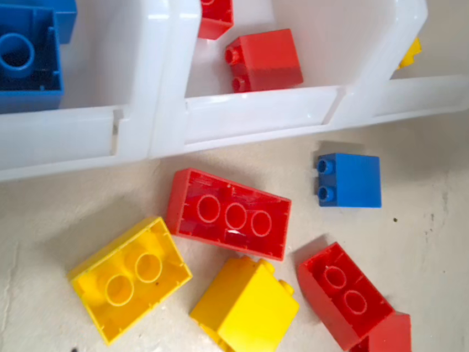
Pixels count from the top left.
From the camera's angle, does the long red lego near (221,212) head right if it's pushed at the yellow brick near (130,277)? no
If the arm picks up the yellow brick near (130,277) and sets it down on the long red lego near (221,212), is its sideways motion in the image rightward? yes
